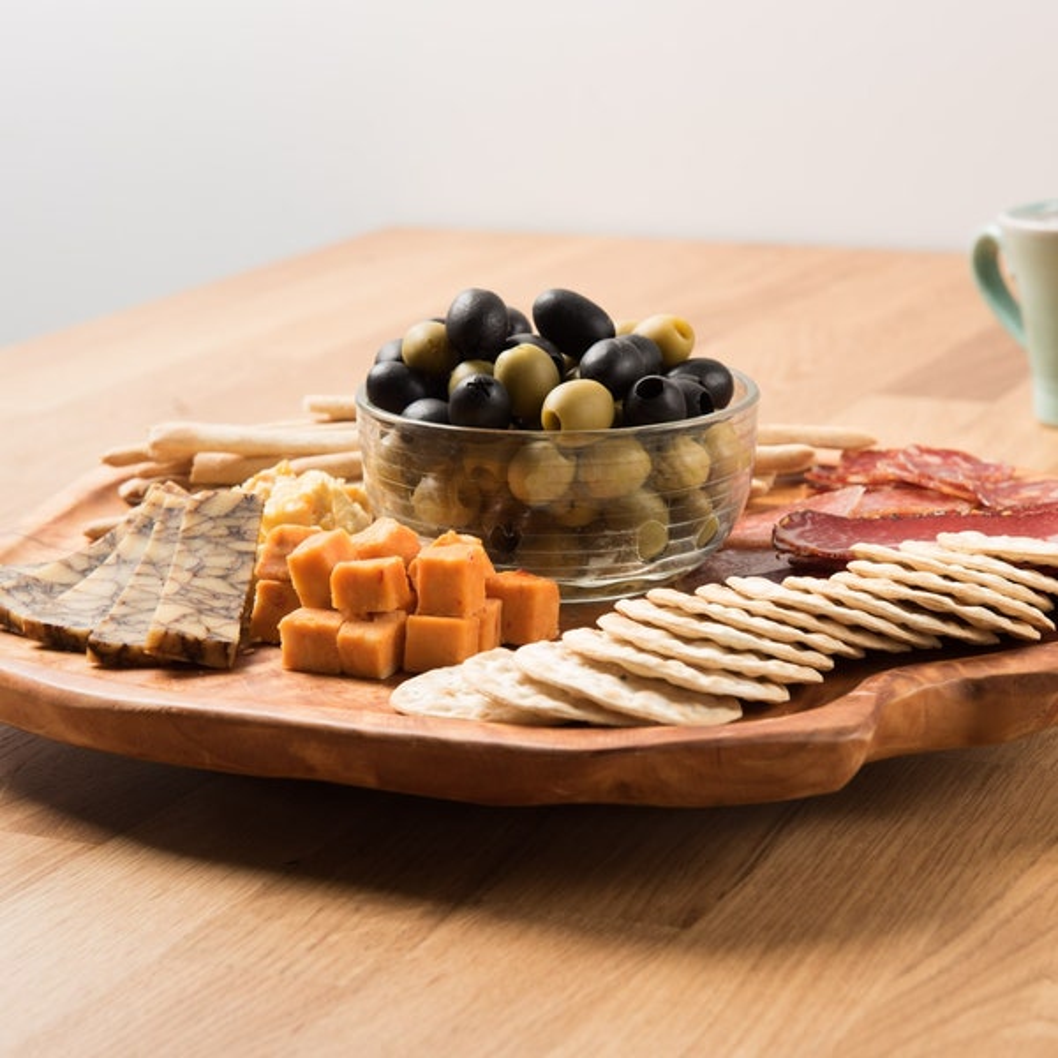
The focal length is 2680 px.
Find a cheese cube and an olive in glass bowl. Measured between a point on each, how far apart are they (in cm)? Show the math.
Cheese cube: pixel (371, 586), depth ~ 78.0 cm
Olive in glass bowl: pixel (572, 491), depth ~ 83.1 cm
Offset across the image ~ 6.6 cm
Depth offset = 83.1 - 78.0 = 5.1 cm
Distance = sqrt(offset across the image**2 + depth offset**2) = sqrt(6.6**2 + 5.1**2) = 8.3 cm
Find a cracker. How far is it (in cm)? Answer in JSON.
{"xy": [623, 688], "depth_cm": 73.3}
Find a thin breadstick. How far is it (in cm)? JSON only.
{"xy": [247, 439], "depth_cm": 96.6}
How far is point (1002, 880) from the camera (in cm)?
71.4
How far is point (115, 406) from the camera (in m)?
1.262
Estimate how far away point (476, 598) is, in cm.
78.9
